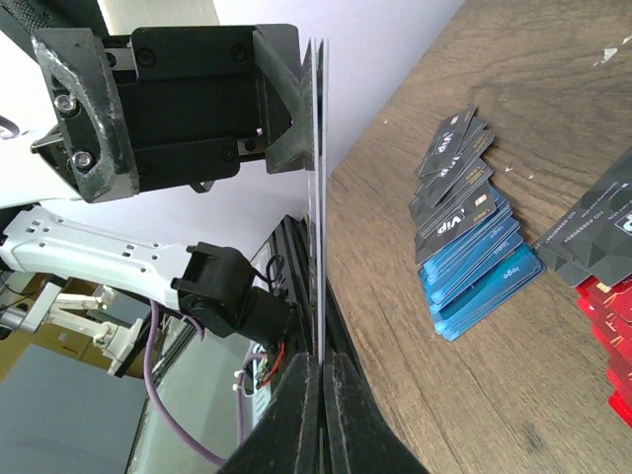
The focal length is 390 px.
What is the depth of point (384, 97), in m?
0.70
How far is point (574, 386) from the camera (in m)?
0.20
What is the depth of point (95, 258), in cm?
41.1
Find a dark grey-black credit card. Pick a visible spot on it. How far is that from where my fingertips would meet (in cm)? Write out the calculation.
Where the fingertips would meet: at (320, 376), depth: about 9.5 cm
Dark grey-black credit card: at (477, 207), depth: about 32.1 cm
Ahead = object depth - fingertip depth = 32.1 - 9.5 = 22.6 cm
Right of the fingertips: about 13.5 cm
Down from the fingertips: about -5.9 cm
Distance = sqrt(ahead^2 + right^2 + down^2) = sqrt(22.6^2 + 13.5^2 + (-5.9)^2) = 27.0 cm
